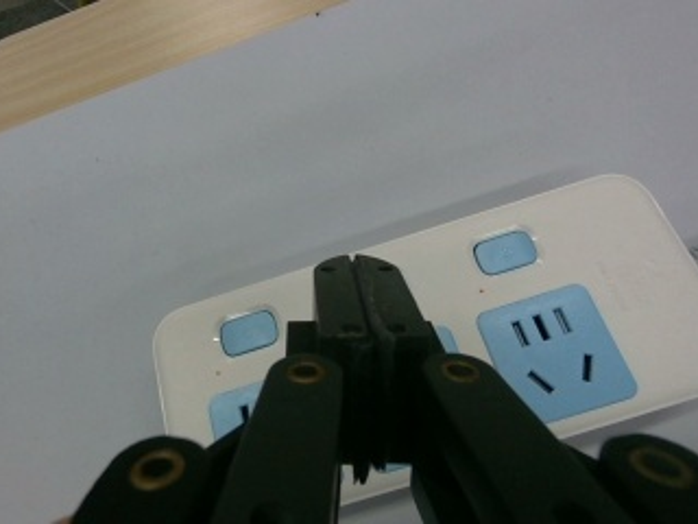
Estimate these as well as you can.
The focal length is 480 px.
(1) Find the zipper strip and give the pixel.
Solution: no zipper strip in view
